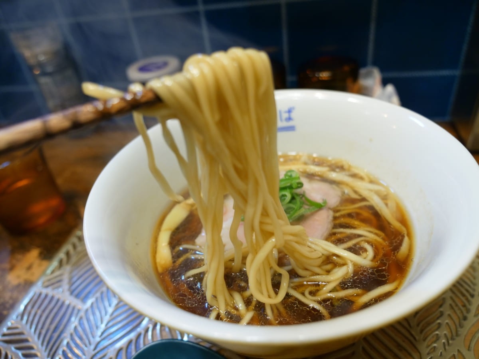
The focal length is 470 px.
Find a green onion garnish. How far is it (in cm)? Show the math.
Position in the image: (295, 198)
Edge pixels: (283, 175), (305, 214)
Span in pixels = √((305 - 283)² + (214 - 175)²) = 45 px
Physical span ≈ 2.3 cm
Depth = focal length × physical span / span in pixels = 470 × 2.3 / 45 = 24.0 cm
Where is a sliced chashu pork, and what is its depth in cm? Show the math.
Position in the image: (309, 222)
Edge pixels: (195, 239), (339, 201)
Span in pixels = √((339 - 195)² + (239 - 201)²) = 149 px
Physical span ≈ 7.9 cm
Depth = focal length × physical span / span in pixels = 470 × 7.9 / 149 = 24.9 cm
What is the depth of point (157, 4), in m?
0.37
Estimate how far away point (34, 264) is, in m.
0.28
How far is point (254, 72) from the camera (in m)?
0.18
